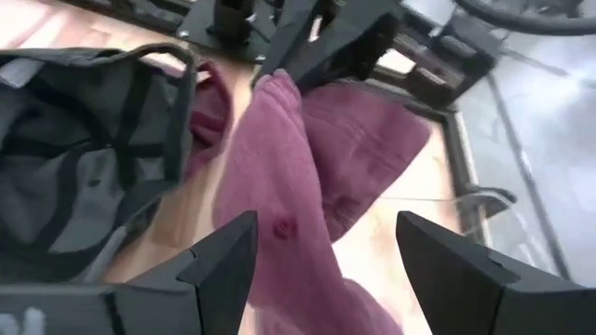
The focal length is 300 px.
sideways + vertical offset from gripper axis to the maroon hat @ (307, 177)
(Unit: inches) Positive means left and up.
0.3, 0.5

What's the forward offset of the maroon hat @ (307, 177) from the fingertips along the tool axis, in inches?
0.3

